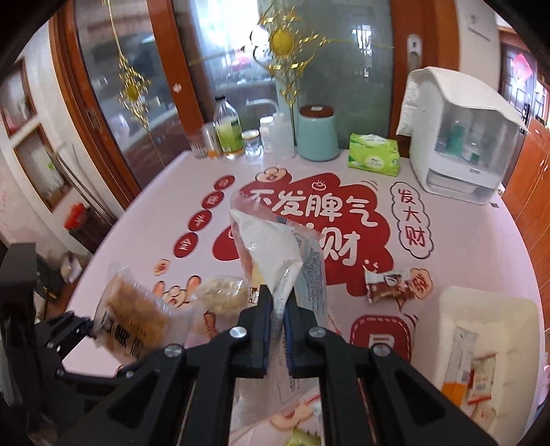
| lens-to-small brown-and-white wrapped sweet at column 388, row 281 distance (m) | 0.266 |
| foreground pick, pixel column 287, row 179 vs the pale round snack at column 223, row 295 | pale round snack at column 223, row 295 |
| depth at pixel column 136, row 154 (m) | 1.128 |
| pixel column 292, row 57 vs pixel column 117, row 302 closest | pixel column 117, row 302 |
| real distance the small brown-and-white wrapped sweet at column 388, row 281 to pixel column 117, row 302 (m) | 0.323 |
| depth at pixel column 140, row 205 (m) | 0.512 |
